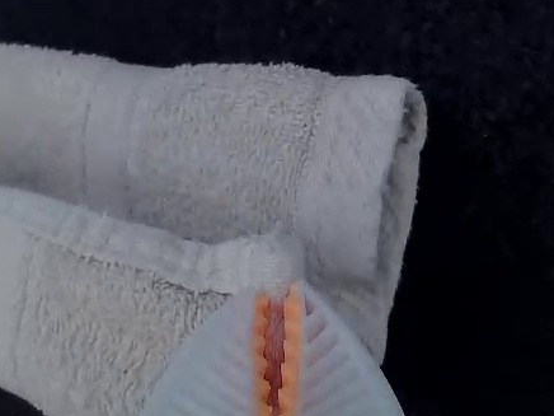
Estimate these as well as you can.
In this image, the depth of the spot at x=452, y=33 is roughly sixteen centimetres.
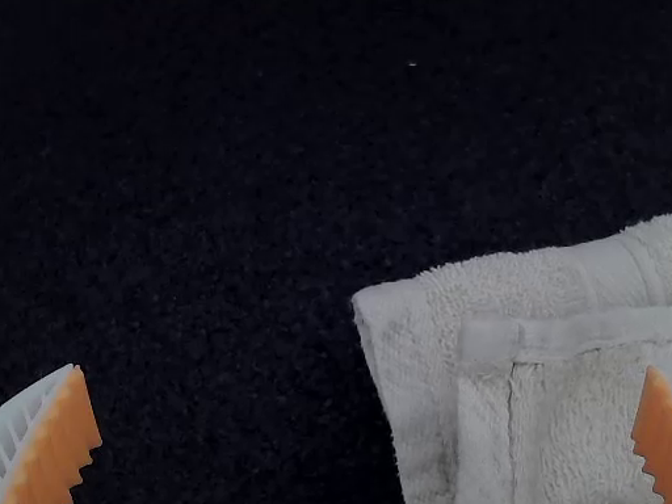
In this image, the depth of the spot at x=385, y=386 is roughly eighteen centimetres.
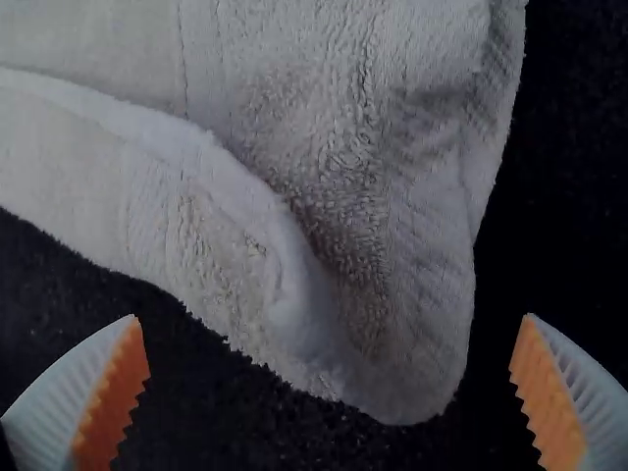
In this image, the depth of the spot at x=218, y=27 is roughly twelve centimetres.
